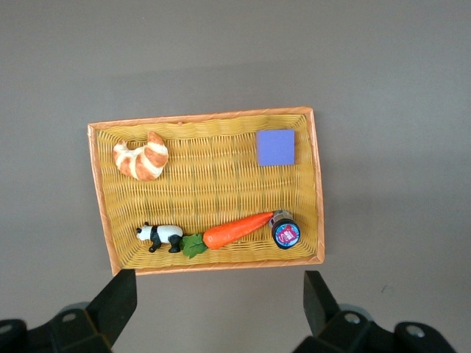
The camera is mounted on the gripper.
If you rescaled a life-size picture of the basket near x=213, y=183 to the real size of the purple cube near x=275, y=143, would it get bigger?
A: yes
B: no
B
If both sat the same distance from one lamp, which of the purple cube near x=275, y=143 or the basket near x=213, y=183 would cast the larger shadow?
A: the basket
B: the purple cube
A
